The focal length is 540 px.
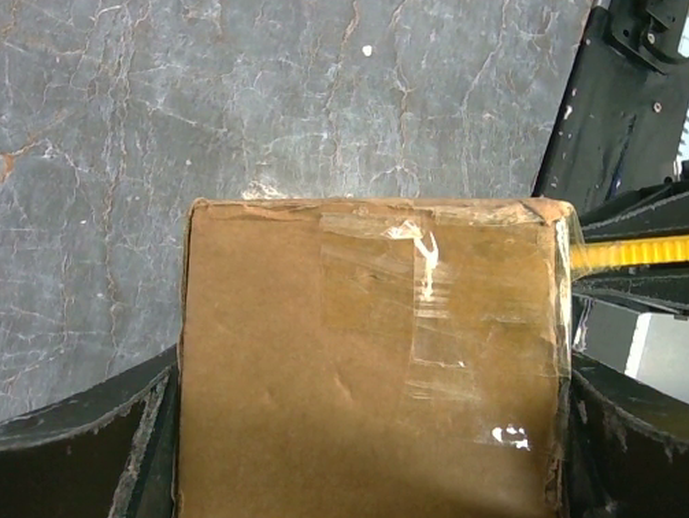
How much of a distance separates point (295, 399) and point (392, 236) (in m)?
0.039

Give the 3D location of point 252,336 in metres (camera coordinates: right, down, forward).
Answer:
(-0.019, 0.016, 0.113)

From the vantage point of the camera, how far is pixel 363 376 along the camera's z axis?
11.1 centimetres

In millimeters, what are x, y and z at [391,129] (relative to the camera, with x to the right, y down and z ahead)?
(31, -84, 349)

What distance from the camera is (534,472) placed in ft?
0.351

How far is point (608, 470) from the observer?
0.087 meters

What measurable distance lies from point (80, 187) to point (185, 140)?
6.0cm

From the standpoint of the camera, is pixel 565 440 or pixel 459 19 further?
pixel 459 19

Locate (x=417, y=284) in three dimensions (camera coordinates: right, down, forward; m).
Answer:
(0.015, 0.005, 0.113)

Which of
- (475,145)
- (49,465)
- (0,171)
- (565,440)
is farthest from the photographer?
(475,145)

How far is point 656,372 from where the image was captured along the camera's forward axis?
1.324 ft

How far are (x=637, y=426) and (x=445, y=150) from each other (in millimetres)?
301

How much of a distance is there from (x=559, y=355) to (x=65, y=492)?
3.56 inches

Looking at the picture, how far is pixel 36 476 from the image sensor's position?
0.066 metres

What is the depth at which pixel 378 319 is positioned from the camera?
112 millimetres

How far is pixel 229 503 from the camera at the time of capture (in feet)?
0.358

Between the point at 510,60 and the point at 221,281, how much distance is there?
340 mm

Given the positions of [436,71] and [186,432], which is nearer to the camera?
[186,432]

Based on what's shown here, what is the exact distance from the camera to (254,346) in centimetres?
11.3

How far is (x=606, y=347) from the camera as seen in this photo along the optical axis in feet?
1.270

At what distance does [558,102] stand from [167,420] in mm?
378

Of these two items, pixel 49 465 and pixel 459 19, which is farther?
pixel 459 19

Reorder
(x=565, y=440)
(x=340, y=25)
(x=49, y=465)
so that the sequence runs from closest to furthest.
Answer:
(x=49, y=465) < (x=565, y=440) < (x=340, y=25)
